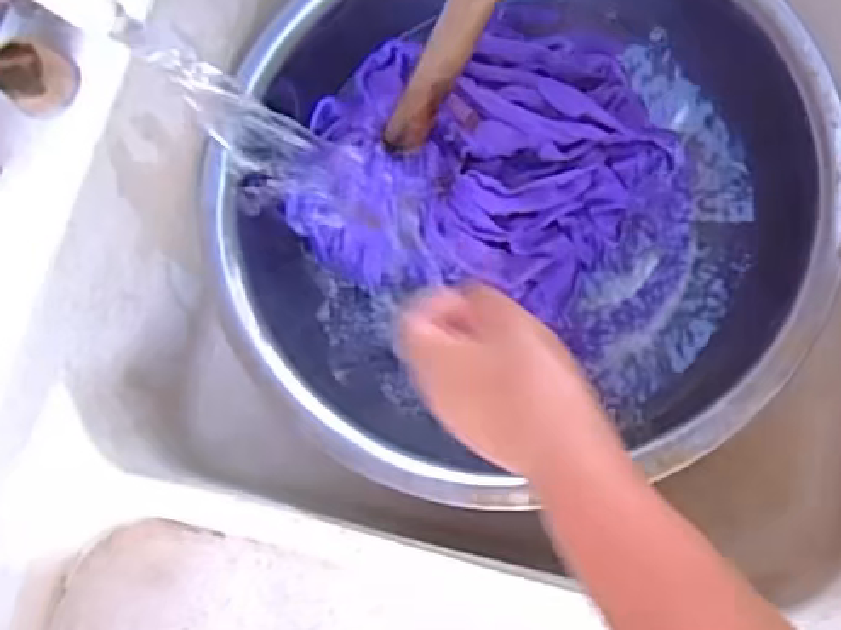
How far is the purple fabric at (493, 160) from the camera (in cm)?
66.2
